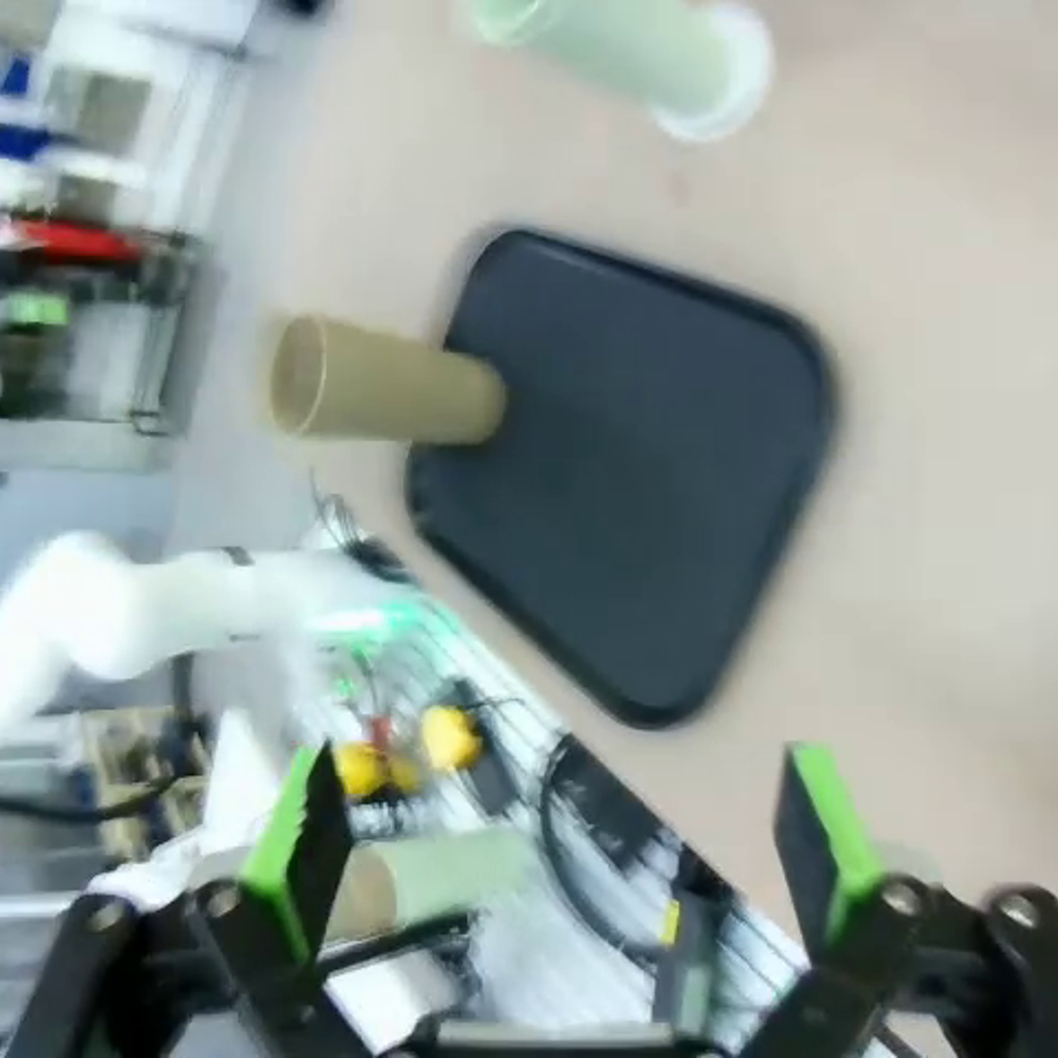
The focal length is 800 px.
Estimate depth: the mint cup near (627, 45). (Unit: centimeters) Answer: It's roughly 35.9 centimeters from the lens.
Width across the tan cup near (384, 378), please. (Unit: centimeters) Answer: Looks like 7.4 centimeters.
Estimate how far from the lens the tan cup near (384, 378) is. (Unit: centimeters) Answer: The depth is 50.1 centimeters.
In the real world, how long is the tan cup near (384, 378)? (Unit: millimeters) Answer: That's around 181 millimeters.
